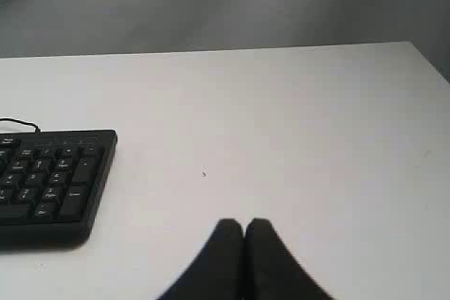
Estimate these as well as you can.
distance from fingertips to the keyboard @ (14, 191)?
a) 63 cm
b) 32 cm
b
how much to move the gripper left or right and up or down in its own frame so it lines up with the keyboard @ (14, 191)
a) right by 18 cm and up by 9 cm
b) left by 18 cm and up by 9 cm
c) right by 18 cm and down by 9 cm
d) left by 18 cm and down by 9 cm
d
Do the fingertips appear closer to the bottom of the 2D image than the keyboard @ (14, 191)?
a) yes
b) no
a
